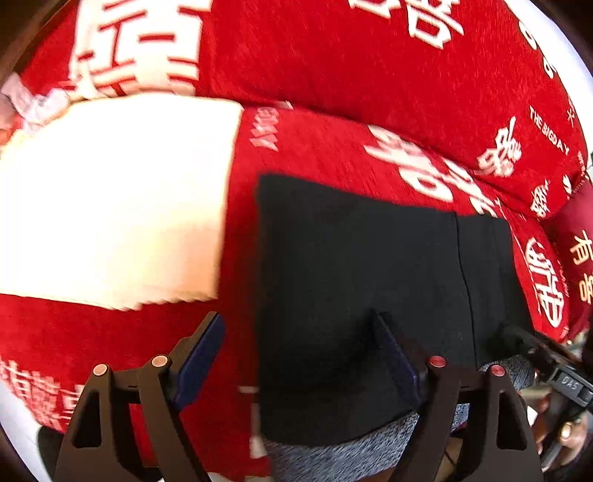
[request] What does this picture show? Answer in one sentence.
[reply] It shows a gripper's view of a black garment and a whitish cloth lying on red fabric with pale printed characters.
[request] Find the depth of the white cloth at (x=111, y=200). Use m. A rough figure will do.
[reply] roughly 0.18 meters
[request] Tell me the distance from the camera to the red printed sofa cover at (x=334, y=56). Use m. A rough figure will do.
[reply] roughly 0.25 meters
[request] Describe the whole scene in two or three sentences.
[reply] A black garment and a cream-white cloth lie on a red cover printed with pale characters. More red printed fabric rises behind them, and dark gripper parts reach in from the bottom of the view. At the right edge, a hand is near another dark device.
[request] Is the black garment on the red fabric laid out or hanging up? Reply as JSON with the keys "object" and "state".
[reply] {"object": "black garment", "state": "laid out"}
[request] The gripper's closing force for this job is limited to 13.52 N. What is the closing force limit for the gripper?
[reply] 13.52 N
